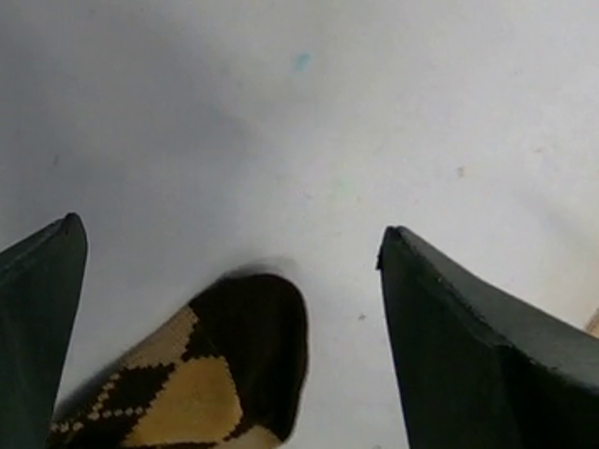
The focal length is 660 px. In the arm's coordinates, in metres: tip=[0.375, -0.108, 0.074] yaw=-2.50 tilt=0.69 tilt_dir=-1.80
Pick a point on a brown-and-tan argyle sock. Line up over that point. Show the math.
Brown-and-tan argyle sock: pixel (202, 398)
Going straight down, the gripper lands at: (136, 146)
Gap right in the picture ≈ 0.010 m
Gap up in the picture ≈ -0.091 m
Picture right, in the arm's axes = (cos(yaw), sin(yaw)) = (cos(-2.50), sin(-2.50)) = (-0.801, -0.598)
Picture up, in the arm's axes = (-sin(yaw), cos(yaw)) = (0.598, -0.801)
Move = gap right * picture right + gap up * picture up = 0.010 * (-0.801, -0.598) + (-0.091) * (0.598, -0.801) = (-0.062, 0.067) m
Target = tip + move = (0.375, -0.108) + (-0.062, 0.067) = (0.313, -0.041) m
Length of the move = sqrt((-0.062)^2 + 0.067^2) = 0.091 m
Lined up before the move (within 0.02 m)? 0.091 >= 0.02, so no
